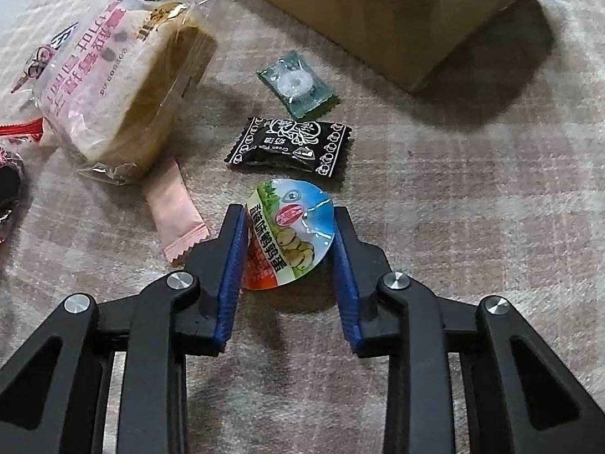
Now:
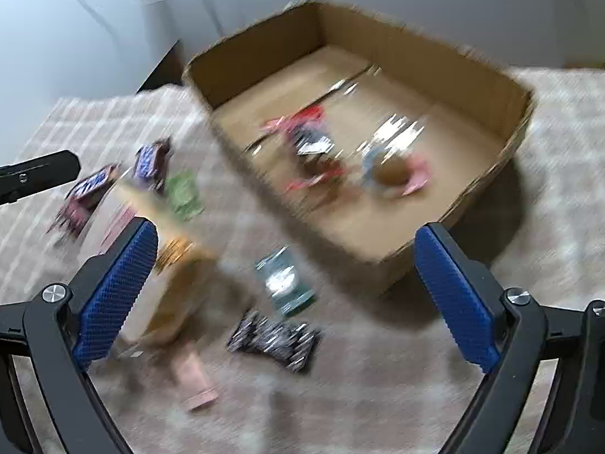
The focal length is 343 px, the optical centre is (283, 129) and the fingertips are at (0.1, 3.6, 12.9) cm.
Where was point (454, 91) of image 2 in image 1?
out of view
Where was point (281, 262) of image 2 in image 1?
[291, 65]
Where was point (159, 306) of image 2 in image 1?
[140, 93]
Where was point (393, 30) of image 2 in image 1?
out of view
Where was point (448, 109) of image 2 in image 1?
out of view
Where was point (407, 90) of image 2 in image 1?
out of view
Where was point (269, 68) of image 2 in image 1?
out of view
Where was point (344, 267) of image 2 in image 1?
[367, 62]
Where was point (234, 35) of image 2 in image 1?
out of view
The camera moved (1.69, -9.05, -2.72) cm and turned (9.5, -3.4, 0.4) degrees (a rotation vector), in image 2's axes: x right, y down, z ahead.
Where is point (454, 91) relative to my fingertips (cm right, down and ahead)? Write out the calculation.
Same point in image 1: out of view, so can't triangulate
Depth by eye ≈ 24.9 cm
Right of the camera ≈ 13.8 cm
Down from the camera ≈ -3.0 cm
Offset = (right, down, depth) − fingertips = (13.8, -3.0, 24.9) − (0.1, 3.6, 12.9) = (13.7, -6.6, 12.0) cm
Between the fingers? no
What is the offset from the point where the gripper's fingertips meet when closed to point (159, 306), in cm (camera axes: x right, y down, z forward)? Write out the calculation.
Same point in image 1: (140, 93)
Lens distortion: too large to triangulate
Depth by eye ≈ 16.1 cm
Right of the camera ≈ -6.8 cm
Down from the camera ≈ 9.7 cm
Offset = (right, down, depth) − fingertips = (-6.8, 9.7, 16.1) − (0.1, 3.6, 12.9) = (-6.9, 6.1, 3.2) cm
Between the fingers? no
